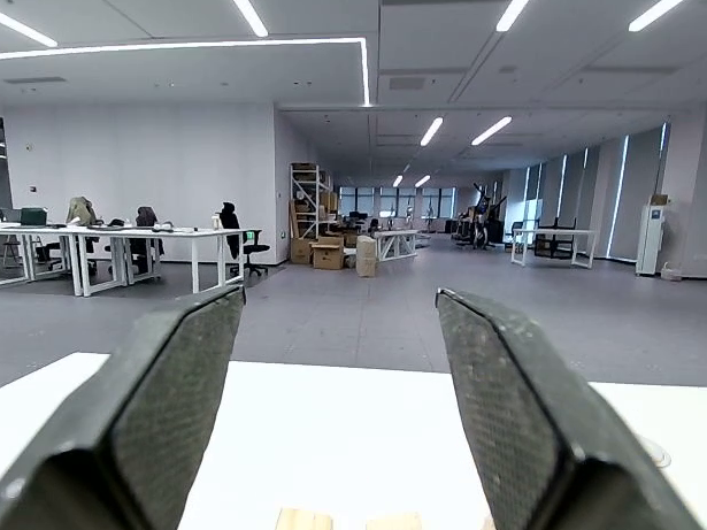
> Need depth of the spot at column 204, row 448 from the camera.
7.3 cm
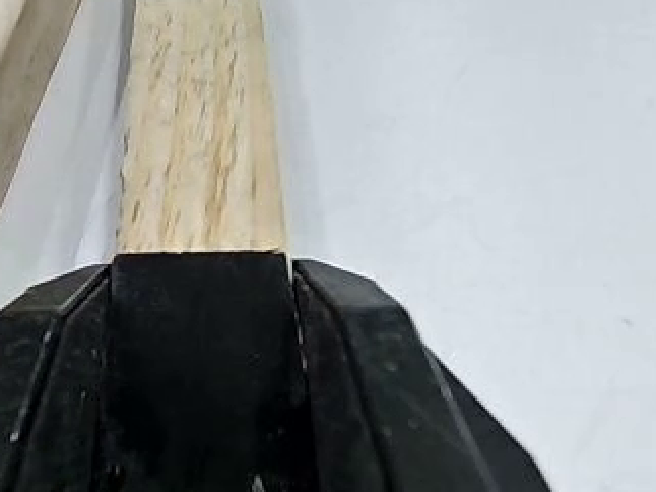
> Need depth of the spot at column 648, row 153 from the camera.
14.6 cm
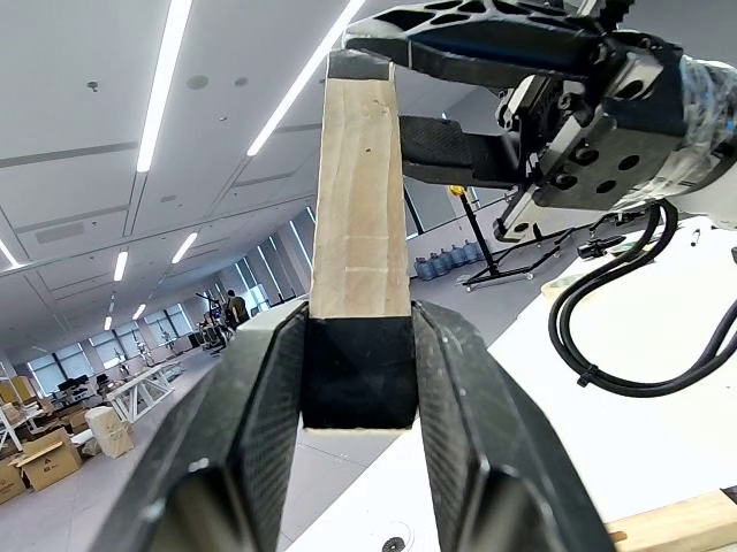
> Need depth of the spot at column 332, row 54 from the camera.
12.1 cm
